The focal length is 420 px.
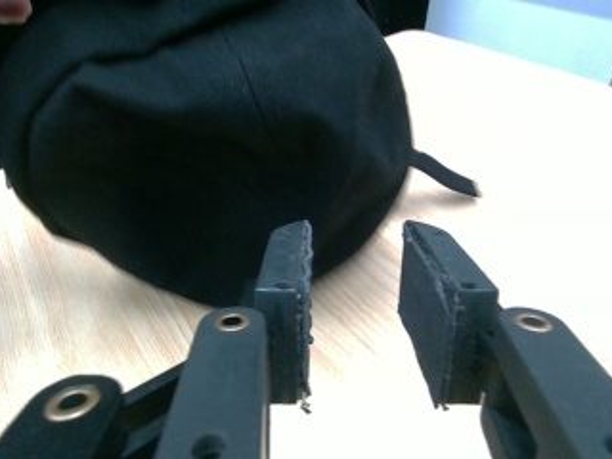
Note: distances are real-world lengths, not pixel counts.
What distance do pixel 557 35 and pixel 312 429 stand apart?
1.405m

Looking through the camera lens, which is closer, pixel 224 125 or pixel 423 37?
pixel 224 125

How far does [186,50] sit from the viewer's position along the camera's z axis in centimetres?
16.2

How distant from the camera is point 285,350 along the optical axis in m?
0.076

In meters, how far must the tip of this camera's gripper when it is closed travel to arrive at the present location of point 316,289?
0.141

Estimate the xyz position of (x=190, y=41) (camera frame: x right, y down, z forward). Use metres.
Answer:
(-0.045, -0.074, 0.163)

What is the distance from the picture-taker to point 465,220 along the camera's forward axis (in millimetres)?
286

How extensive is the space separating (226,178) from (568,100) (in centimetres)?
39.3

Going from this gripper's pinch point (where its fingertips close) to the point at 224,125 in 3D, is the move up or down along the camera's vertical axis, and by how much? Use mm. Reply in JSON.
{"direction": "up", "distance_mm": 47}

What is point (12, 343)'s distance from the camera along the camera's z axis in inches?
9.29

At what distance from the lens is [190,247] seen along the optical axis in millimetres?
206

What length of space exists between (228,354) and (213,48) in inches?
5.34

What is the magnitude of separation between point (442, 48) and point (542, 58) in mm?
947

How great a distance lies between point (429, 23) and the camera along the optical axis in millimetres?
1425

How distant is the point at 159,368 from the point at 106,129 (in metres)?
0.124

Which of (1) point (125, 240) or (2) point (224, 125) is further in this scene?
(1) point (125, 240)

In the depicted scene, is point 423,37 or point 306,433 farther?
point 423,37

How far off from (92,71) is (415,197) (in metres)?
0.224

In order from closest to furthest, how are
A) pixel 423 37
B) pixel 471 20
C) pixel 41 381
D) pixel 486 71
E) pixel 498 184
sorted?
pixel 41 381 < pixel 498 184 < pixel 486 71 < pixel 423 37 < pixel 471 20

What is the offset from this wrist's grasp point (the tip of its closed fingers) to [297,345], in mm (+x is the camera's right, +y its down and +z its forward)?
(-14, 15, -36)

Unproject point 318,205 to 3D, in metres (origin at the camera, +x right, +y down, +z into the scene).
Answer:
(0.006, -0.011, 0.197)

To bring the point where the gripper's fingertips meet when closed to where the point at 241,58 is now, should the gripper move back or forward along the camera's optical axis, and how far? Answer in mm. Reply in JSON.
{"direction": "forward", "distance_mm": 49}

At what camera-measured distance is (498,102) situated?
41.4cm

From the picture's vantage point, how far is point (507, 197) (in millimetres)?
302

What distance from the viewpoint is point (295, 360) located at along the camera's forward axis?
7.6 cm

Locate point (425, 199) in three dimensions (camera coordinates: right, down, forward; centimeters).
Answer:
(8.9, -2.2, 30.7)

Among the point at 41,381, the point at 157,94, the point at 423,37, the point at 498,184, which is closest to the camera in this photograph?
the point at 157,94
